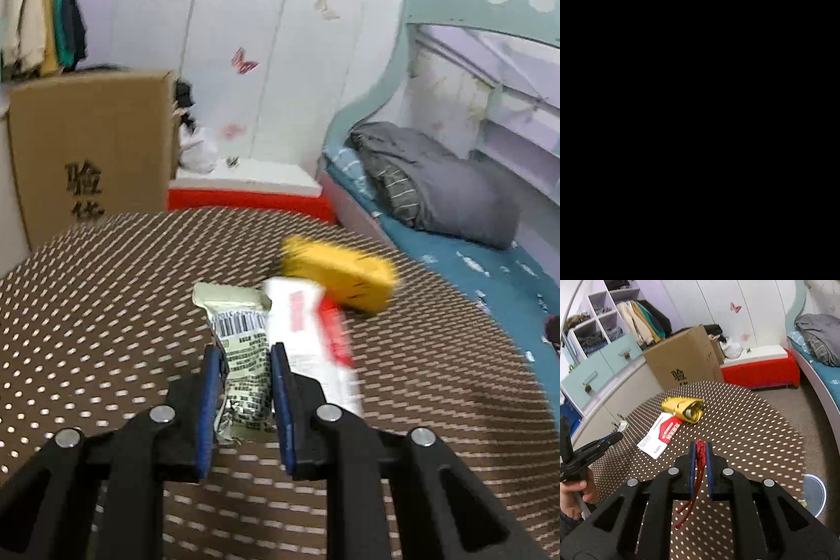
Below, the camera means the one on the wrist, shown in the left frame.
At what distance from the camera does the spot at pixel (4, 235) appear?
~59.2 cm
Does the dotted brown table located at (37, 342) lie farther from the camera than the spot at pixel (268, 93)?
no
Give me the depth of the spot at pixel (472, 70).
~134.5 cm
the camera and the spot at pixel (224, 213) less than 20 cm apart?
no
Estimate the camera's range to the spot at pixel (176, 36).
~99.5 cm
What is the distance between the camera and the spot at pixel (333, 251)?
~24.9 cm
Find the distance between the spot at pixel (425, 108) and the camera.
~151.6 cm
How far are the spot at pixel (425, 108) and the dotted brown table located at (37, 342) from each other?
~201.7 cm
